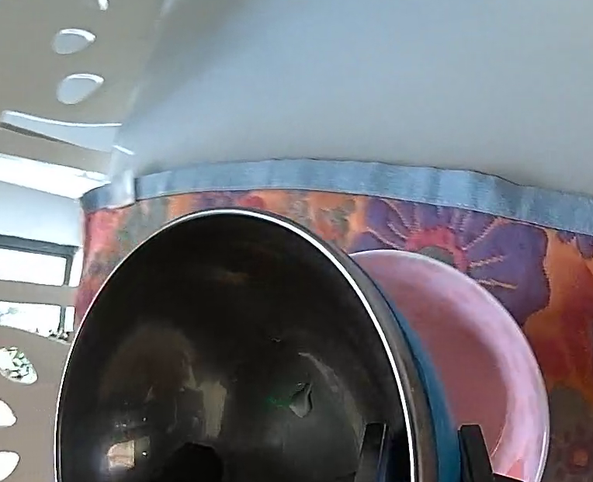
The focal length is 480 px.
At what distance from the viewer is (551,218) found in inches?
8.44

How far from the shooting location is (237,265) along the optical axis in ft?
0.470

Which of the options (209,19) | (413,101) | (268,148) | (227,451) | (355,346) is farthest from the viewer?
(209,19)

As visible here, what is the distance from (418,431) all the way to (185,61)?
427 mm

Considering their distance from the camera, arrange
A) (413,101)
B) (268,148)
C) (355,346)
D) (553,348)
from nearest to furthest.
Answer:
(355,346) < (553,348) < (413,101) < (268,148)

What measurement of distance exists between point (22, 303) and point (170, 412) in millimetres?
451

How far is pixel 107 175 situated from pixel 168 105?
0.323ft

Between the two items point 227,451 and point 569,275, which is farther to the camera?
point 569,275

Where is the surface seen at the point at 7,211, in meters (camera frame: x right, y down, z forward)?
(-1.008, -0.140, 1.441)

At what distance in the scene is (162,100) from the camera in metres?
0.438

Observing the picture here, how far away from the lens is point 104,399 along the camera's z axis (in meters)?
0.148

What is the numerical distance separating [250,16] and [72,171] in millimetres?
274

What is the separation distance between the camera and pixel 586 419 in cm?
18.2

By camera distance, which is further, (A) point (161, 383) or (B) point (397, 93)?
(B) point (397, 93)

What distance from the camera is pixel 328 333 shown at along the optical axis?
138mm

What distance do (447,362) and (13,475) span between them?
568 millimetres

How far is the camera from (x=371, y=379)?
13.1 cm

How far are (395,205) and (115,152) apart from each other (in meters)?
0.327

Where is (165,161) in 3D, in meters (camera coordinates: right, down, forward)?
(-0.116, -0.071, 0.409)

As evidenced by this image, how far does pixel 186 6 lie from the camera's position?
46.4 centimetres

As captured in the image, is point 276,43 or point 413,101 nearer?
point 413,101

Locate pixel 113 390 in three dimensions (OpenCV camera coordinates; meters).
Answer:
(-0.064, 0.047, 0.150)

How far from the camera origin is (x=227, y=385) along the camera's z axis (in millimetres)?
159
